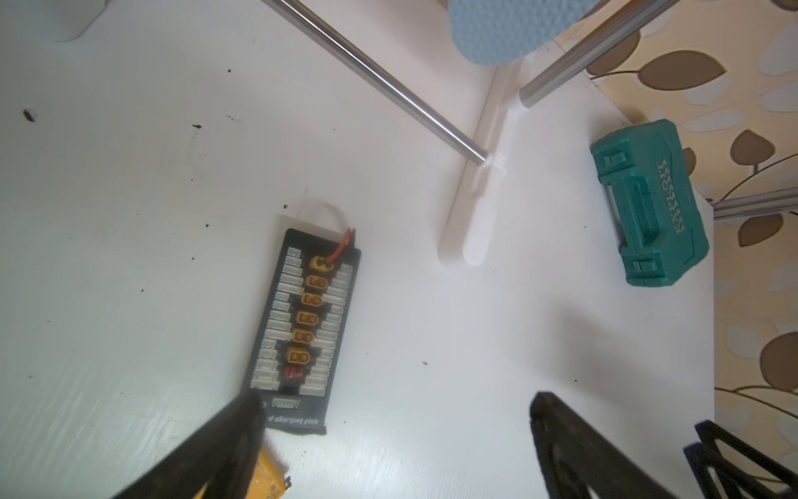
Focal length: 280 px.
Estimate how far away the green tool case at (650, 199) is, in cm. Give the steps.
Actual size ≈ 24.0 cm
Opposite edges: (630, 127), (673, 283)
Size in pixels = √((673 − 630)² + (283 − 127)²) = 162 px
Depth = focal length × actual size ÷ size in pixels = 280 × 24.0 ÷ 162 = 41.5 cm
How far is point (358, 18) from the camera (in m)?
0.30
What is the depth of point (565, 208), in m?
0.42
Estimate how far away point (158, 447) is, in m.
0.19
